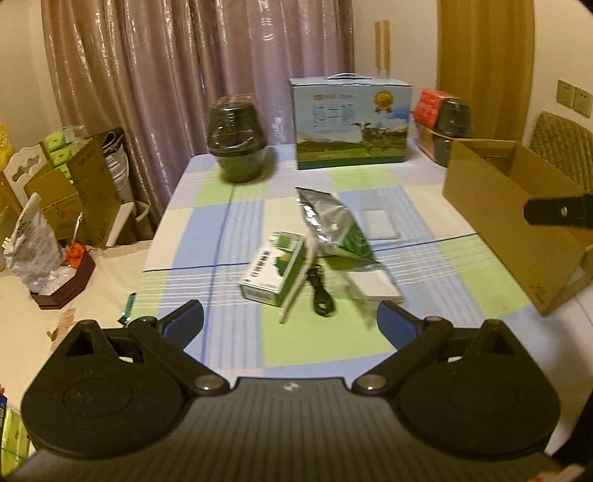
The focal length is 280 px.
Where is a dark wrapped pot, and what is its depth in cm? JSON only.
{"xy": [235, 137], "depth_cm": 51.6}
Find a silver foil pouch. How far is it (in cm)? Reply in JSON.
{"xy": [329, 226], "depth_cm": 41.0}
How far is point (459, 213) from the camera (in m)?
0.47
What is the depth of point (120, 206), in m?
1.23
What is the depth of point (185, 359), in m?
0.07
